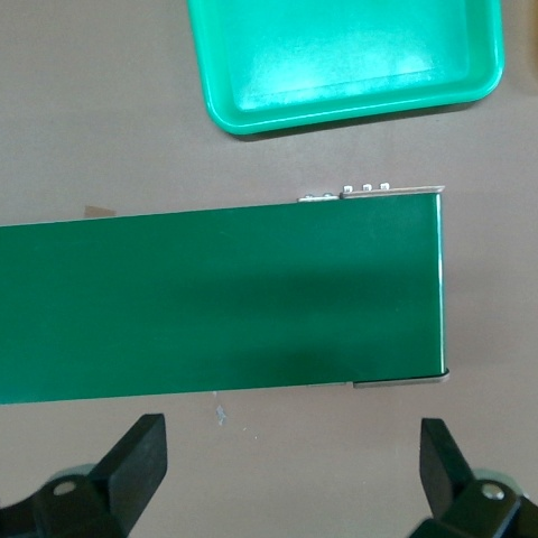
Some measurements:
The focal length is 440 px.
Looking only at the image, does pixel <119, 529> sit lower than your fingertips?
Yes
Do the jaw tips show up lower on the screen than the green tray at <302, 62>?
Yes
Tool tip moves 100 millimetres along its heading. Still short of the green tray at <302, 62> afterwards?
Yes
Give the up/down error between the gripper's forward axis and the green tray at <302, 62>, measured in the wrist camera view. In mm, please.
Up: 217 millimetres
